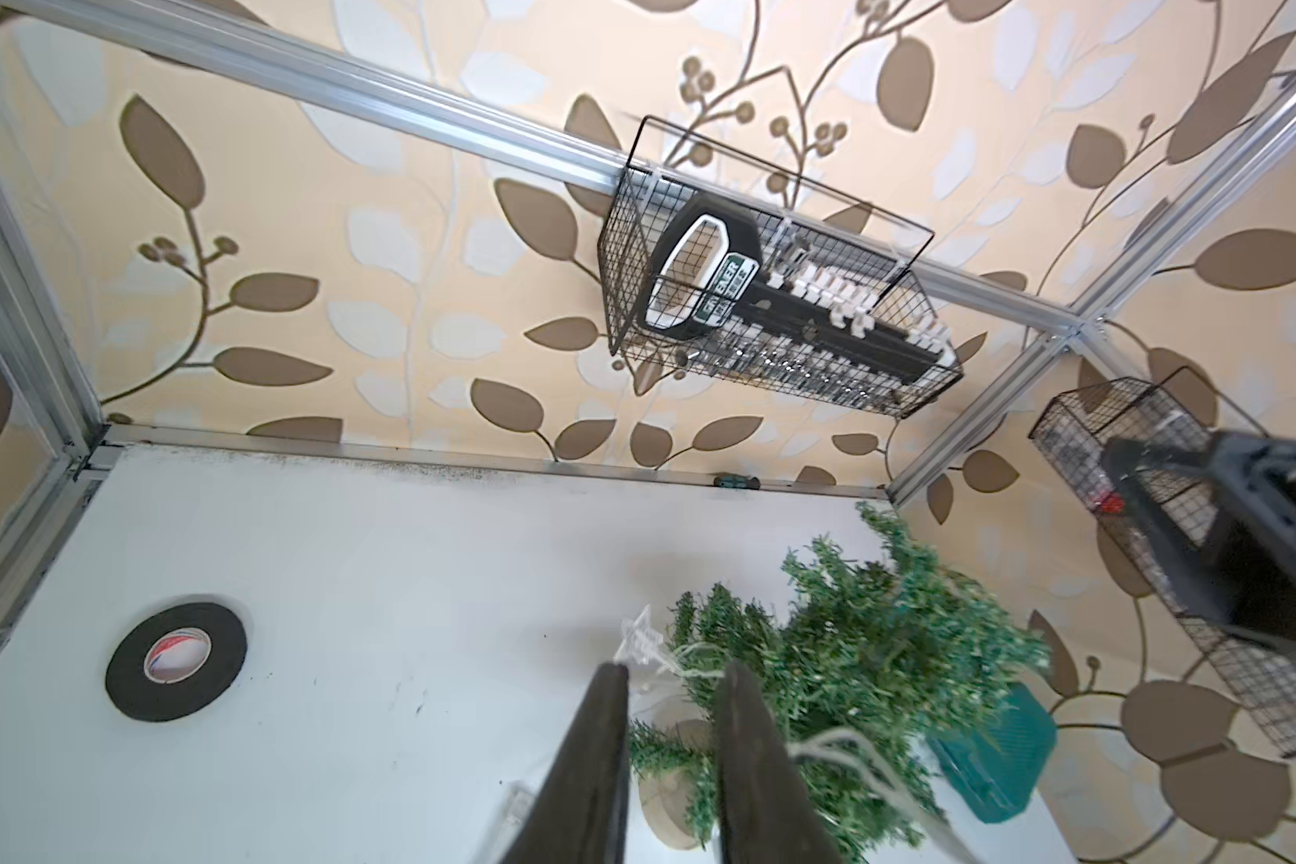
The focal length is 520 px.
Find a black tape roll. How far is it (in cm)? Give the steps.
Pixel: (147, 699)
Opposite edges: (148, 619), (205, 705)
Size in the image = √((205 - 148)² + (705 - 619)²) = 103 px
Physical size ≈ 9.1 cm
Depth = focal length · physical size / size in the image = 520 · 9.1 / 103 = 45.9 cm
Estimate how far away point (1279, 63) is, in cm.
57.5
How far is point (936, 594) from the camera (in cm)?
31.3
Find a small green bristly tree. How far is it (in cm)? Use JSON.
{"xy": [897, 654], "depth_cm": 30.4}
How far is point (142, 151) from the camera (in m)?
0.418
